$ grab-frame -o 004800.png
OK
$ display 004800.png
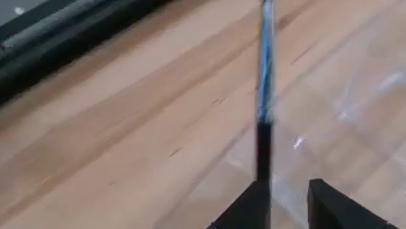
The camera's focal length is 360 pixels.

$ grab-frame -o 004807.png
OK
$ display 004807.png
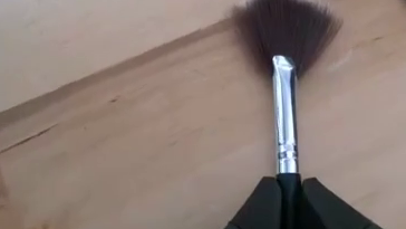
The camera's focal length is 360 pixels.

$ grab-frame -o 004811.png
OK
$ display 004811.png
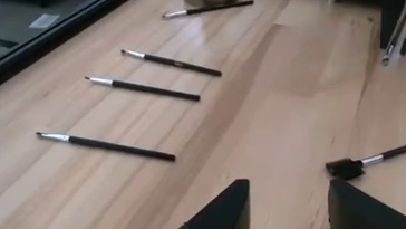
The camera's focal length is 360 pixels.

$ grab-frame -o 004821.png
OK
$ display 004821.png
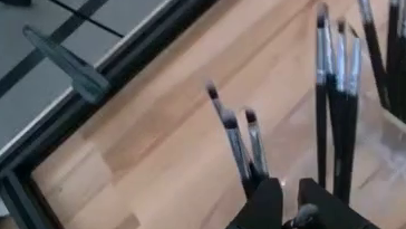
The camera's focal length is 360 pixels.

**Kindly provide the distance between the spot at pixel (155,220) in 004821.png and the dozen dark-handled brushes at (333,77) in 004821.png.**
Approximately 0.182 m.

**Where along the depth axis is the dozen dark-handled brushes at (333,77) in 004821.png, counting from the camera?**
Somewhere near 0.183 m.

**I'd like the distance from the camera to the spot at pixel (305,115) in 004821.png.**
0.274 m or so.

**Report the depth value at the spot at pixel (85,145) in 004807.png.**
The camera is 0.109 m from the spot at pixel (85,145) in 004807.png.

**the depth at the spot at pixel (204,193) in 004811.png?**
It's 0.288 m away.

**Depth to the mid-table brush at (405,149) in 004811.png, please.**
Around 0.292 m.

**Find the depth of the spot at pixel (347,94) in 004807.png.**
About 0.107 m.

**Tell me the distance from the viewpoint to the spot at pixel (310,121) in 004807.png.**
Around 0.104 m.

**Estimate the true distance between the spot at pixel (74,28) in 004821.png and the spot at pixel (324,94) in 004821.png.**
~1.573 m

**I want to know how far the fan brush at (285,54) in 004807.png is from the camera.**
0.108 m or so.

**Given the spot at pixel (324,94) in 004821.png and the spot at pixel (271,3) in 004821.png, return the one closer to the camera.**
The spot at pixel (324,94) in 004821.png, it seems.

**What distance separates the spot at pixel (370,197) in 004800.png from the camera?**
Around 0.187 m.

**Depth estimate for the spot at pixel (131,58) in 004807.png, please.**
Roughly 0.120 m from the viewpoint.

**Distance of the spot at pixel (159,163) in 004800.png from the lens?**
Around 0.213 m.

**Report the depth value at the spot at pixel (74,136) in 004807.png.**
0.111 m or so.

